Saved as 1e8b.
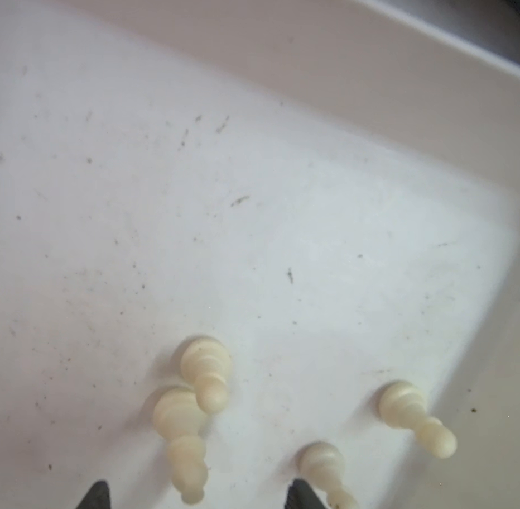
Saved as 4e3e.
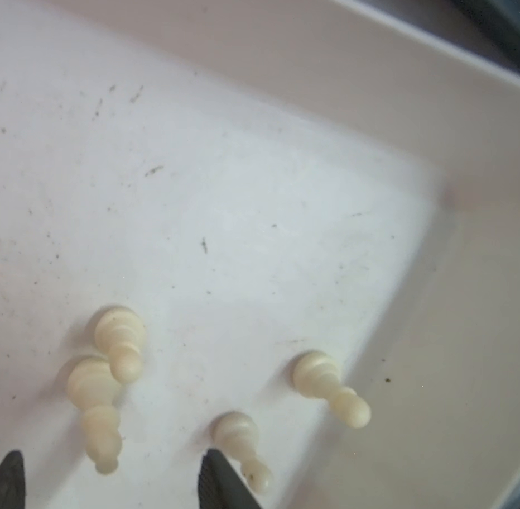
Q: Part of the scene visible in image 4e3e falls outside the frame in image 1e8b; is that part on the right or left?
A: Right.
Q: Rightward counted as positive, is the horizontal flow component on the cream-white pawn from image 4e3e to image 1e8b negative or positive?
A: Positive.
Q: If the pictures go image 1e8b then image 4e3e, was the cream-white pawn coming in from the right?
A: Yes.
